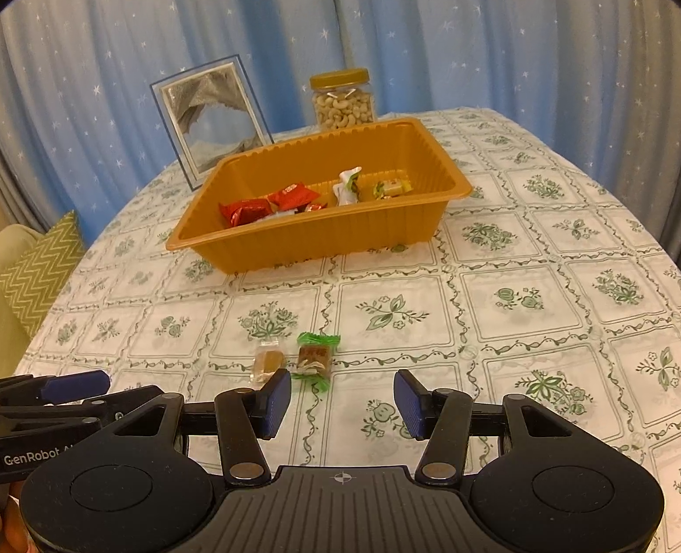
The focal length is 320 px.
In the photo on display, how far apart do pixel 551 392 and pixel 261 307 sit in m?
0.233

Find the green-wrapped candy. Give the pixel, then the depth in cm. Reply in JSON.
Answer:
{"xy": [316, 355], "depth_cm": 21.1}

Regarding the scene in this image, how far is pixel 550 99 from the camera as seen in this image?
0.674 metres

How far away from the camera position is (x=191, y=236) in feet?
0.979

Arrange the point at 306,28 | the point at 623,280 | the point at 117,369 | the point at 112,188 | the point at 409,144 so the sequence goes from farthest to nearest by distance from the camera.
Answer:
1. the point at 112,188
2. the point at 306,28
3. the point at 409,144
4. the point at 117,369
5. the point at 623,280

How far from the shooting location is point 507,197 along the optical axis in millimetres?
334

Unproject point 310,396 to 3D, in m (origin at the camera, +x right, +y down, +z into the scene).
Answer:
(-0.019, 0.077, 0.201)

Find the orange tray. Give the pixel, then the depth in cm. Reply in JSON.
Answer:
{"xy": [299, 240], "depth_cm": 28.5}

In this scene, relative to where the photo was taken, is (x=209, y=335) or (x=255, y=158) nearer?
(x=209, y=335)

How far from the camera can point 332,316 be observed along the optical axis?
251mm

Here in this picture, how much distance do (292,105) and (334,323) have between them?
27.98 inches

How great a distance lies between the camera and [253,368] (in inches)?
8.41

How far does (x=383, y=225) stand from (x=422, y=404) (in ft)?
0.669

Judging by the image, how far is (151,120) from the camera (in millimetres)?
756

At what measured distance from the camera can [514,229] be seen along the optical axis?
29.0 centimetres

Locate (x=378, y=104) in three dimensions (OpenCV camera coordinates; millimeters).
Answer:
(91, -426, 727)

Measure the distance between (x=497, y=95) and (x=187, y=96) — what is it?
2.357 ft

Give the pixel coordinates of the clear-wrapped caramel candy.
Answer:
[267,362]

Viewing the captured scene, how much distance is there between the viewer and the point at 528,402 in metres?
0.076

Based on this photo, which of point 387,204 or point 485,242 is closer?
point 387,204

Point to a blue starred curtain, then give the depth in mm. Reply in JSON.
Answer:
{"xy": [475, 51], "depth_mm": 590}
